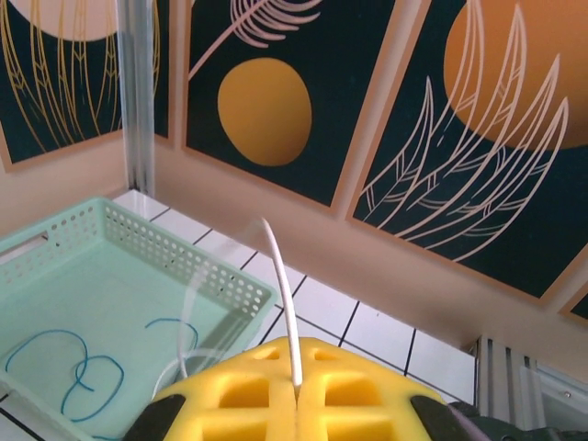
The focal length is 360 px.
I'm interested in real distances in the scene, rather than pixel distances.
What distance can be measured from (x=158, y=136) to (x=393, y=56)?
0.472 meters

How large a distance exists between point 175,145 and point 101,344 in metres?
0.403

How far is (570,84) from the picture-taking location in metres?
0.415

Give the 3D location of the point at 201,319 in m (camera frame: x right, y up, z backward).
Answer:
(-0.130, -0.138, -0.519)

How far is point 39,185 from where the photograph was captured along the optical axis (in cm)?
58.8

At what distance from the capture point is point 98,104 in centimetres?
62.8

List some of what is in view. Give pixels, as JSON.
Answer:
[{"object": "white cable", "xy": [287, 304]}]

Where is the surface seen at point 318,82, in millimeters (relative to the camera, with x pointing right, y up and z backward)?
(39, 209, -539)

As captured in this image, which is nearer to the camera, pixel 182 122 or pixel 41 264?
pixel 41 264

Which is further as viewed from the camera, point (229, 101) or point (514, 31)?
point (229, 101)

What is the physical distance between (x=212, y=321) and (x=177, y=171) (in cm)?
35.5

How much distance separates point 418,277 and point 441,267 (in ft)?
0.146

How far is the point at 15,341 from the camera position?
0.436 metres

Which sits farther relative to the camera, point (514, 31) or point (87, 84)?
point (87, 84)

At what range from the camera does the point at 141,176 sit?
0.764m

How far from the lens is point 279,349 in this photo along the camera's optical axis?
84 millimetres

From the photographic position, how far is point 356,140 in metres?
0.556

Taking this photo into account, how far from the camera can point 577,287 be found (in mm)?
513
